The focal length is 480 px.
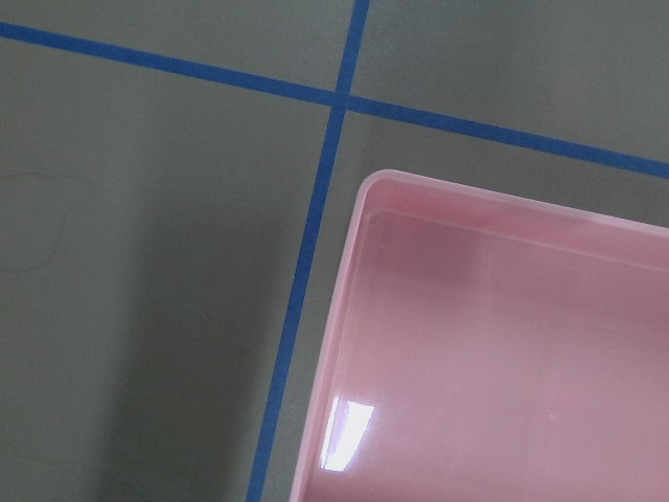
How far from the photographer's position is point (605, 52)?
1.059 ft

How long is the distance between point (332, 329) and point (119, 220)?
0.186 m

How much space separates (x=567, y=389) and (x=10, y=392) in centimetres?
37.8

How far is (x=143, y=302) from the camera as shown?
329 millimetres

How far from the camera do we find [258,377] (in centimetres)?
32.8

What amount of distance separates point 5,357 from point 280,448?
0.654 feet

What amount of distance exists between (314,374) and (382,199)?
0.421ft

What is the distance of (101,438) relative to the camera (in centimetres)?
33.1

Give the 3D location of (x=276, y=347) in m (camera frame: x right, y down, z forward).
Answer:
(-0.040, 0.067, 0.328)

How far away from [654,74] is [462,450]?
0.927ft

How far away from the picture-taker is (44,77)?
329mm

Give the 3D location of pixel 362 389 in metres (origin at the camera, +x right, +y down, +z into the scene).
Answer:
(0.018, 0.094, 0.324)

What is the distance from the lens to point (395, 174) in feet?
0.737

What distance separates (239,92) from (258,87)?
1.3 centimetres

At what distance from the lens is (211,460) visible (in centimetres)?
33.0

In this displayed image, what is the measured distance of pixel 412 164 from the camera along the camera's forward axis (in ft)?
1.068

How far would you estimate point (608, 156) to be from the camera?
12.73 inches

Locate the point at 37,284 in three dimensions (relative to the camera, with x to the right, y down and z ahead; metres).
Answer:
(-0.205, 0.024, 0.331)
